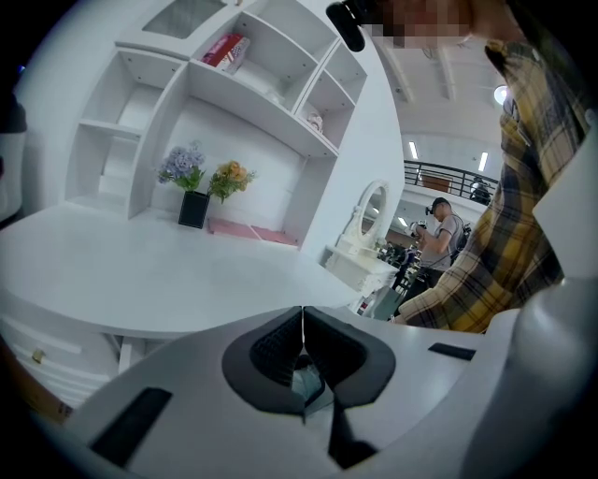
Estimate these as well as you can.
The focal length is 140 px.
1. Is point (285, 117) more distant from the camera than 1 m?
Nope
